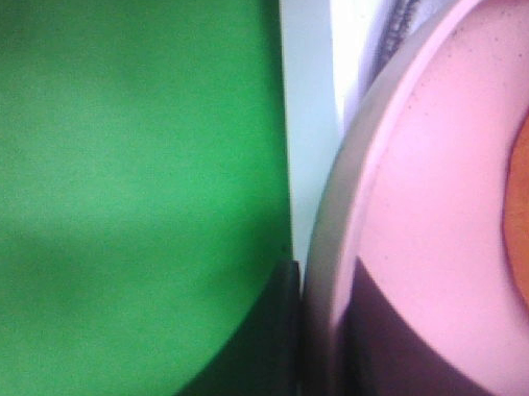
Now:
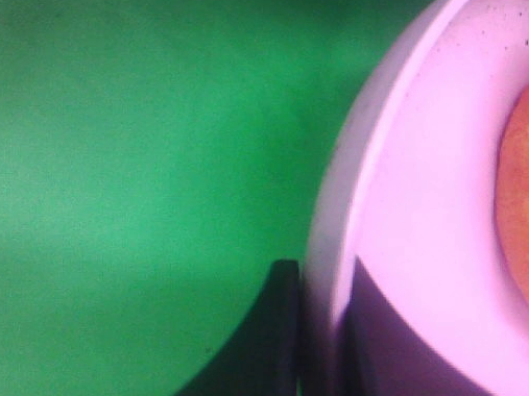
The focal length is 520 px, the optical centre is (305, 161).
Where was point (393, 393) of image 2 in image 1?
on the gripper
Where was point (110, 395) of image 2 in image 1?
out of view
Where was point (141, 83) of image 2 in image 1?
out of view
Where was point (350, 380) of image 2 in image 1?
on the gripper
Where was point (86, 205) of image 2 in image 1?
out of view
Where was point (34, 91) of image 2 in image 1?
out of view
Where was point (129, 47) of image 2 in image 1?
out of view
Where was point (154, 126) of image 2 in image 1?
out of view
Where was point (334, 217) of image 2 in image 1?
moved
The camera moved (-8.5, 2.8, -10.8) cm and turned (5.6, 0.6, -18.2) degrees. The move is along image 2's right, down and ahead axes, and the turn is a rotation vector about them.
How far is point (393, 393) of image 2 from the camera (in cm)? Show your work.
In image 1: it moves with the camera, so can't triangulate
Depth ≈ 6.9 cm
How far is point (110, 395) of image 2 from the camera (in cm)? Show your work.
In image 1: out of view, so can't triangulate
Depth ≈ 20.6 cm
